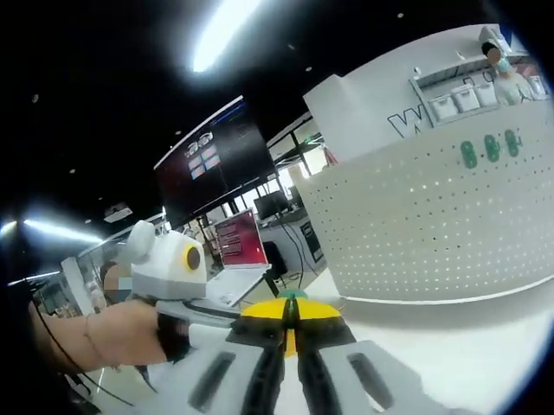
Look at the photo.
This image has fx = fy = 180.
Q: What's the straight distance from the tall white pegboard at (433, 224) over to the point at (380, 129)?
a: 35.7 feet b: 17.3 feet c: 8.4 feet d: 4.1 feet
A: c
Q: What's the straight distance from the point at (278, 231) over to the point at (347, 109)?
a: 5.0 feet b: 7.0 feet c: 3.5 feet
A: b
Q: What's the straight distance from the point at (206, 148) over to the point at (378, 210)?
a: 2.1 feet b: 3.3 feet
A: a
